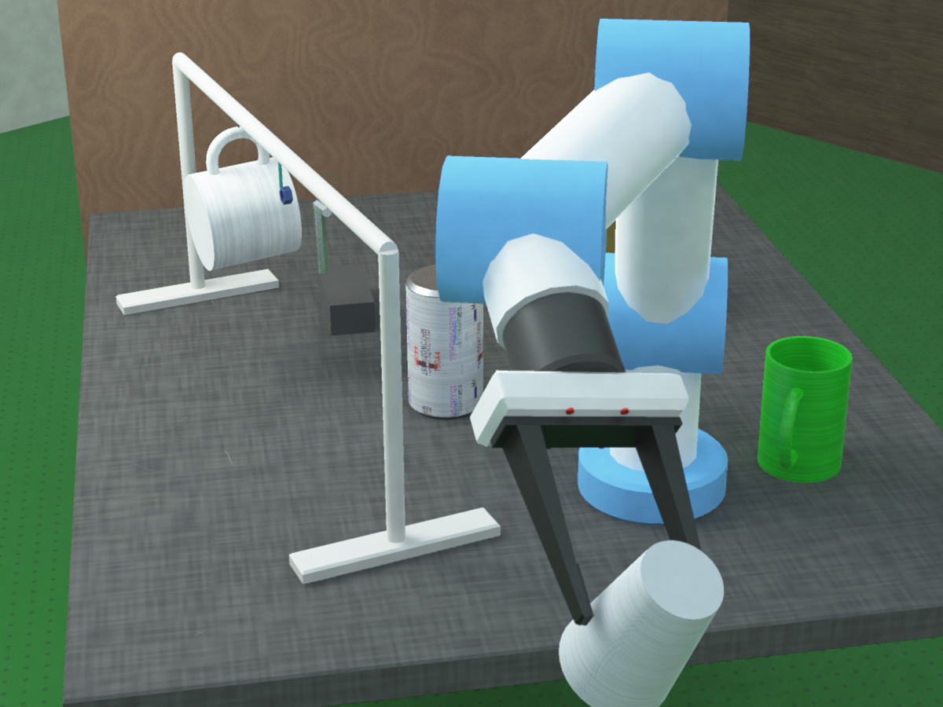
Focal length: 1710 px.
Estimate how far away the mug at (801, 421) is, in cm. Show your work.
Physical size ~ 12.0 cm
Edges: (796, 481), (810, 337)
Size in pixels = sqrt((810 - 796)**2 + (481 - 337)**2) = 145 px
Distance from the camera = focal length * physical size / size in pixels = 1710 * 12.0 / 145 = 141.5 cm
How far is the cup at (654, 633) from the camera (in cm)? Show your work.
Physical size ~ 5.7 cm
Edges: (595, 598), (690, 654)
Size in pixels = sqrt((690 - 595)**2 + (654 - 598)**2) = 110 px
Distance from the camera = focal length * physical size / size in pixels = 1710 * 5.7 / 110 = 88.6 cm
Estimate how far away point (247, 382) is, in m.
1.549
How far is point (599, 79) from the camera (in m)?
1.096
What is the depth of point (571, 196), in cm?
100.1
